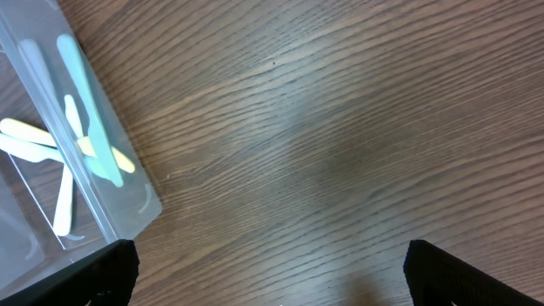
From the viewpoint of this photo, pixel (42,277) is 37.4 cm away.
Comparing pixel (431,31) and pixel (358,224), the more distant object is pixel (358,224).
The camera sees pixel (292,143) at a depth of 29.2 cm.
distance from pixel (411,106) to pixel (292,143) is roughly 11.8 cm
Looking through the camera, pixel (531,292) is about 28.4 cm away.
